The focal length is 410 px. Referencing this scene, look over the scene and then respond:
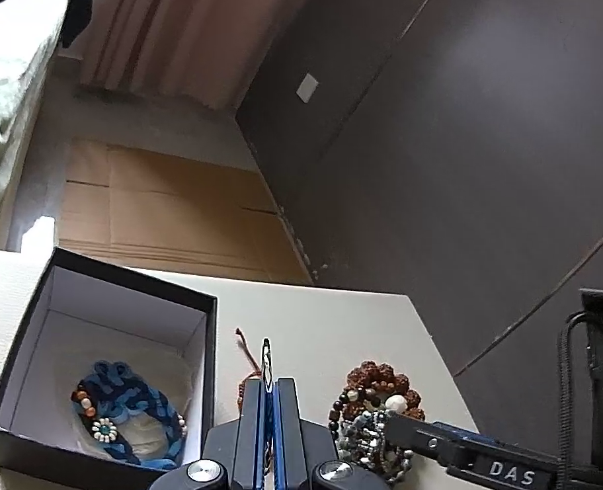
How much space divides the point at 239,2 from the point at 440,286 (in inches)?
48.02

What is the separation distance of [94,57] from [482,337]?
1488 millimetres

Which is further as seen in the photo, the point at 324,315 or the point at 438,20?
the point at 438,20

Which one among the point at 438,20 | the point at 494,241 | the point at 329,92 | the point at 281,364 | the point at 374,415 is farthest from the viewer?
the point at 329,92

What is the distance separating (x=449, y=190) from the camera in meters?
0.846

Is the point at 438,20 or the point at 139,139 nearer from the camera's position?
the point at 438,20

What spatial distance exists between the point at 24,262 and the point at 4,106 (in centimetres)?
29.0

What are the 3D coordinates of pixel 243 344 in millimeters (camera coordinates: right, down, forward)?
(-44, 75, 301)

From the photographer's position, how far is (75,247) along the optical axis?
0.826 m

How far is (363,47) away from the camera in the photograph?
1.126 meters

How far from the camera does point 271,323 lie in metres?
0.334

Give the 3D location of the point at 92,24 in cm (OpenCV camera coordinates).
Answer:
(-73.2, -83.2, 119.2)

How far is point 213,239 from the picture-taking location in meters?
1.093

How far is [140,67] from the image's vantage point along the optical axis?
133.8 centimetres

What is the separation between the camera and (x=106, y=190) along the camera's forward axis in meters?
1.020

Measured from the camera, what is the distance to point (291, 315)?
353mm

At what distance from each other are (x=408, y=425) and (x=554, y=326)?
0.567 metres

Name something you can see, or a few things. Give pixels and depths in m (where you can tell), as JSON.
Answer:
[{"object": "blue braided bracelet", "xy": [123, 420]}, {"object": "open black box", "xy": [104, 282], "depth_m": 0.219}, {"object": "thin silver bangle", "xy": [266, 354]}, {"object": "dark wall panel", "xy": [527, 123], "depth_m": 0.704}]
